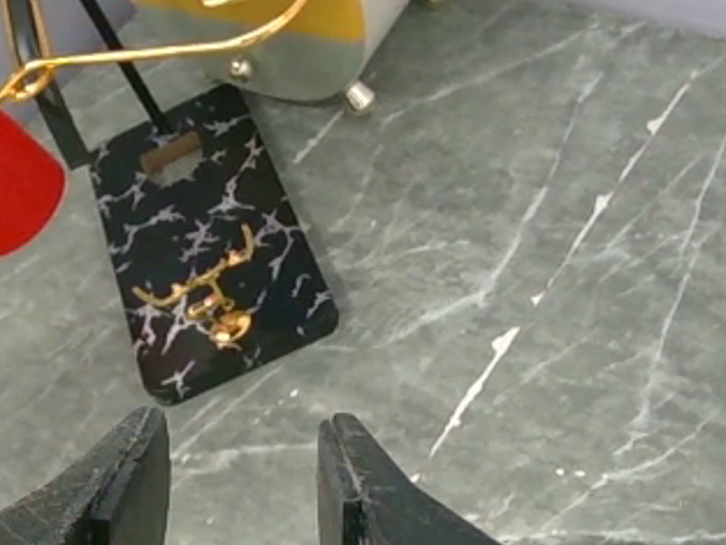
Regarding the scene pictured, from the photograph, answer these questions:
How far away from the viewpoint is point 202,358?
600 millimetres

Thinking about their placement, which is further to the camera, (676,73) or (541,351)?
(676,73)

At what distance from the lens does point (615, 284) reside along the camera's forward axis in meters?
0.580

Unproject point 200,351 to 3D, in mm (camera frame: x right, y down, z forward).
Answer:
(-109, 53, 603)

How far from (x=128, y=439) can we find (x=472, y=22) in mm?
674

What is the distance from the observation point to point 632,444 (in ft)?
1.700

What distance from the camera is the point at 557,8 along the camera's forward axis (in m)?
0.734

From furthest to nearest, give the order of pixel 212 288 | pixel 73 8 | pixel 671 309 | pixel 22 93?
1. pixel 73 8
2. pixel 212 288
3. pixel 671 309
4. pixel 22 93

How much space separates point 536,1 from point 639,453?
390 mm

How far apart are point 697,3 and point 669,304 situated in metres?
0.241

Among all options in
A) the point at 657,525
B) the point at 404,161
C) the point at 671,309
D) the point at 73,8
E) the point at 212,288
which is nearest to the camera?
the point at 657,525

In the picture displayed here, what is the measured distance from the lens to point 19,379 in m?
0.652

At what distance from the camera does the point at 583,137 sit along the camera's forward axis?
653mm

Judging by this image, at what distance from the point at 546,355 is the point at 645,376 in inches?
2.28

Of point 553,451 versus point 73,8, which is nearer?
point 553,451

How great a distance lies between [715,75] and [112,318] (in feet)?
1.507

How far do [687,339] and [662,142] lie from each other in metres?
0.153

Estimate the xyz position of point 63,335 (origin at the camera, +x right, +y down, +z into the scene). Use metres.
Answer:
(-0.225, 0.047, 0.666)

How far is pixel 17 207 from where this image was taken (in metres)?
0.540

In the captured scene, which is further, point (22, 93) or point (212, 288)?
point (212, 288)

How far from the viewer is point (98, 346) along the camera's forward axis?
652 mm

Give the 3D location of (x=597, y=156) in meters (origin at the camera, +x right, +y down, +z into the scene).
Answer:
(0.158, -0.078, 0.641)

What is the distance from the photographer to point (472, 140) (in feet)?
2.219
